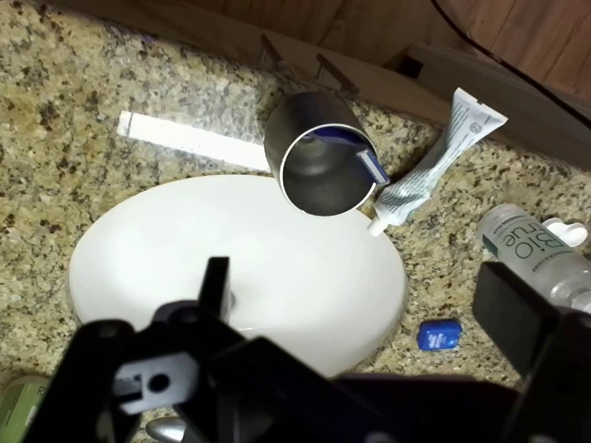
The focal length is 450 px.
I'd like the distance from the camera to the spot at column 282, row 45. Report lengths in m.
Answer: 1.110 meters.
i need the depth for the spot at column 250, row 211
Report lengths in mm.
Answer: 505 millimeters.
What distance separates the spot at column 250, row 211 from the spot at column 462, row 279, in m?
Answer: 0.285 meters.
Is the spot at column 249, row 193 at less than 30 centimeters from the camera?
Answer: No.
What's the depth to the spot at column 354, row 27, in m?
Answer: 1.282 meters.
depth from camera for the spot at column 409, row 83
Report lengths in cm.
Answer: 115.2 centimeters.
